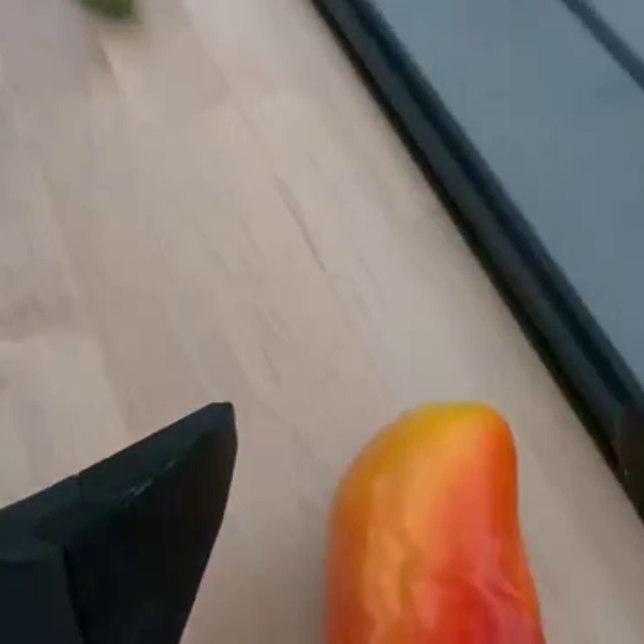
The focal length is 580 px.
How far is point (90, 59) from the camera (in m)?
0.291
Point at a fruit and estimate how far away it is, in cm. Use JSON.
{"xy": [439, 526], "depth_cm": 15.5}
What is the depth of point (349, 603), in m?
0.153
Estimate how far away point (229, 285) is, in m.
0.240
